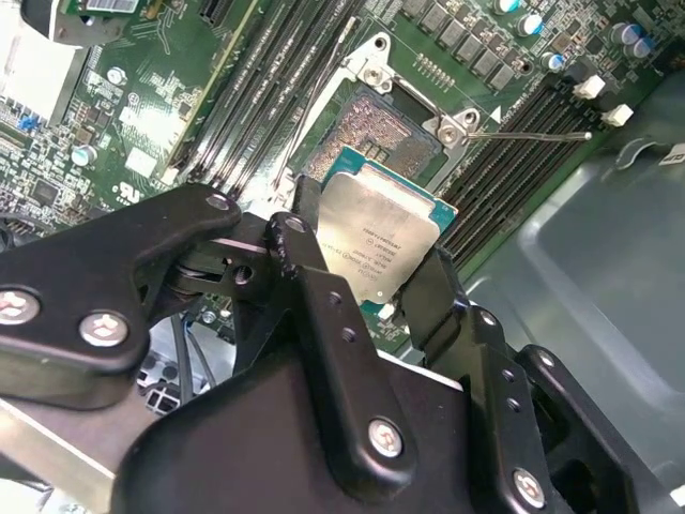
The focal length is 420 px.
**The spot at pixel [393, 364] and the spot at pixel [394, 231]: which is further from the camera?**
spot at pixel [394, 231]

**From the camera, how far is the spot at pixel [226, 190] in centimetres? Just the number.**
22.4

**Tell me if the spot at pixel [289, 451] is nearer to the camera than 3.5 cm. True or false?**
False

